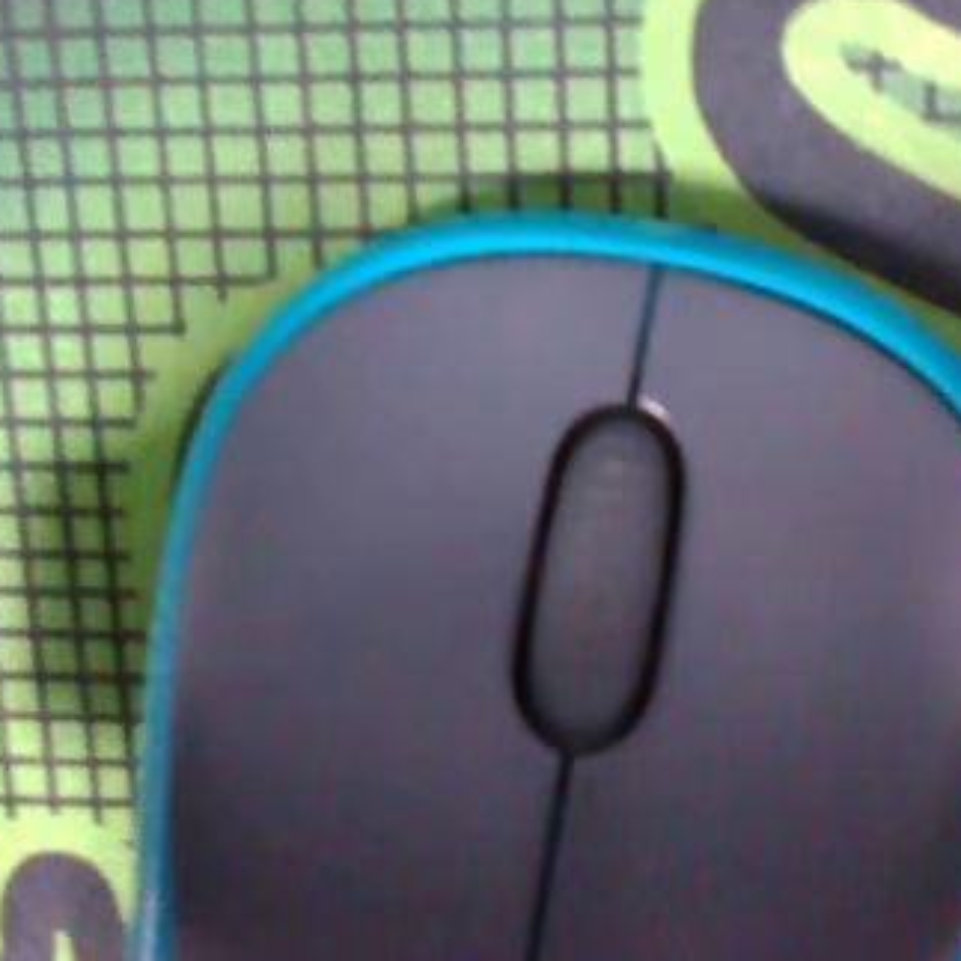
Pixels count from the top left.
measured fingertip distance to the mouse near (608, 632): 2.1 cm
